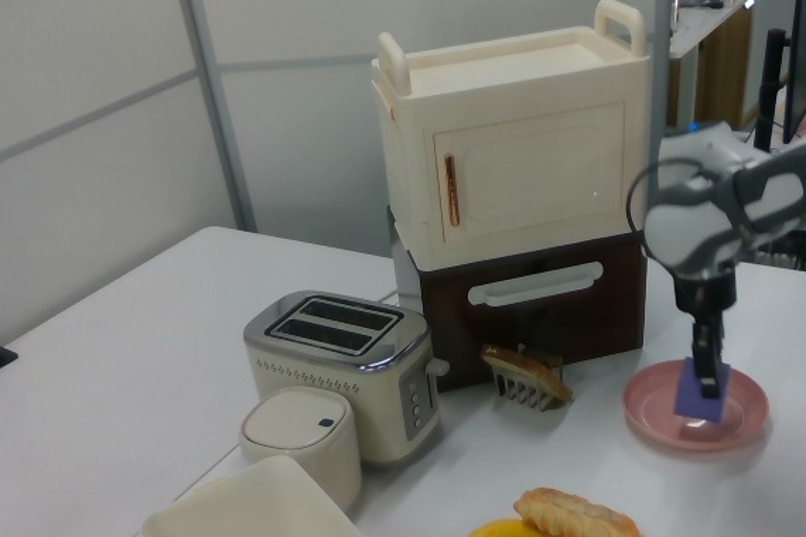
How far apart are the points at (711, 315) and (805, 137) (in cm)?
33.3
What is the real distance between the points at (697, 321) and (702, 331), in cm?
1.4
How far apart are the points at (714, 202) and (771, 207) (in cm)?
6.4
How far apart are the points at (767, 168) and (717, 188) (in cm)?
6.1
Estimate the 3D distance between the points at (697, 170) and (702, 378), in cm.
26.7
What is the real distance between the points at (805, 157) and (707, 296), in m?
0.32
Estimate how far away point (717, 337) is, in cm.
109.2
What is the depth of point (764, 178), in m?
0.80
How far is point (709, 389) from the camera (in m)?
1.11
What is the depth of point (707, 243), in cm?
87.8
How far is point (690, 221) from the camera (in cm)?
87.9
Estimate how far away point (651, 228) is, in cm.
92.4
